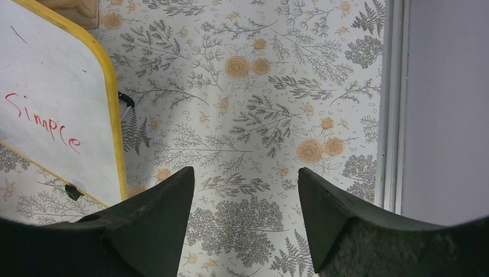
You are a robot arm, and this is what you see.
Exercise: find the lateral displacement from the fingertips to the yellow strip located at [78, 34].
Left 10.3 centimeters
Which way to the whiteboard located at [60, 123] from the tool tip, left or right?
Left
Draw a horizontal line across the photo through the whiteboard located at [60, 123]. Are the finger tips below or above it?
Below
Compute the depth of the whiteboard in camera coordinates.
24.1 centimeters
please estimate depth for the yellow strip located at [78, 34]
15.2 centimeters
